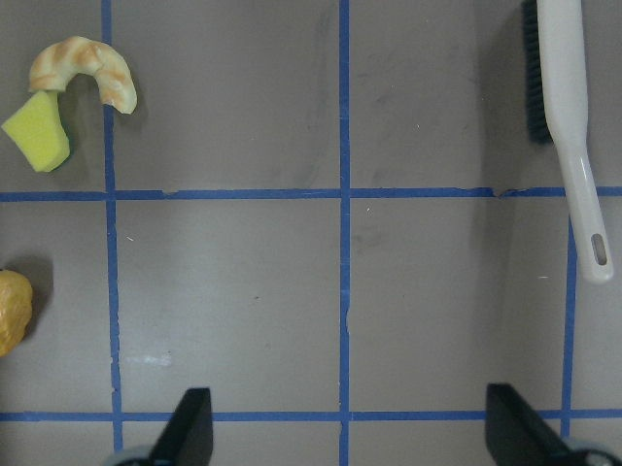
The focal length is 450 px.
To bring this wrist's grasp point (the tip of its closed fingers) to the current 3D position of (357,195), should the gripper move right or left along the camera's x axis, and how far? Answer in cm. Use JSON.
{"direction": "right", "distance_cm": 3.1}

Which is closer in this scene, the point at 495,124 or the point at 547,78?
the point at 547,78

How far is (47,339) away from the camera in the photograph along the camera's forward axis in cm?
48.0

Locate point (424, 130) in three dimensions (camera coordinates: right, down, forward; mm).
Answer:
(111, -103, 463)

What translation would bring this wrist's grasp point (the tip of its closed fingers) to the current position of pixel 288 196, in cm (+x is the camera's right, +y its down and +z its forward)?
(-4.1, -9.5, 30.9)

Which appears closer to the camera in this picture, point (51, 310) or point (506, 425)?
point (506, 425)

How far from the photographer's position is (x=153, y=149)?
1.529ft

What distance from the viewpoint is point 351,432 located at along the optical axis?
48.4cm

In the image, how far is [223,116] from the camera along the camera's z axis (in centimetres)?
46.3

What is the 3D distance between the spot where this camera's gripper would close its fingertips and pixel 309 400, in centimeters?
34.6

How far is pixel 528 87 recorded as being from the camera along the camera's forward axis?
45.9 cm

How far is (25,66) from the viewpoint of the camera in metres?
0.461

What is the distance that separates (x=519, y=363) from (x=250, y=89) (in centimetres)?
40.5

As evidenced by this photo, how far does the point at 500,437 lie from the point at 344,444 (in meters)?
0.390

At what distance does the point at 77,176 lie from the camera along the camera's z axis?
46.9cm

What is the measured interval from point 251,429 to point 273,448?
3.2 cm

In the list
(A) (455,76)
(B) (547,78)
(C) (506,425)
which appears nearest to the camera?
(C) (506,425)

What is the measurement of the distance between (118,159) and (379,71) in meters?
0.285

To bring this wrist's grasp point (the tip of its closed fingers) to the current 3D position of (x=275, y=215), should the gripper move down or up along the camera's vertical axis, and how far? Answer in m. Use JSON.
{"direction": "up", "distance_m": 0.076}

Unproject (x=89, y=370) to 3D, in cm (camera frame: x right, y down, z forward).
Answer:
(-24.4, 15.1, 48.2)

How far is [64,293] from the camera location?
1.563 ft

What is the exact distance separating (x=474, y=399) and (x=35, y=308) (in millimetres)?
480

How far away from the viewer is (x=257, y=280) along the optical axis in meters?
0.474

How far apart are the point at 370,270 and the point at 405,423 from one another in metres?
0.171

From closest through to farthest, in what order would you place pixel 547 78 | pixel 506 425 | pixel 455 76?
pixel 506 425 → pixel 547 78 → pixel 455 76

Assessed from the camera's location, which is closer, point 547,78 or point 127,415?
point 547,78

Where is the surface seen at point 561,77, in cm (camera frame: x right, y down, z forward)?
(22.1, -13.9, 40.5)
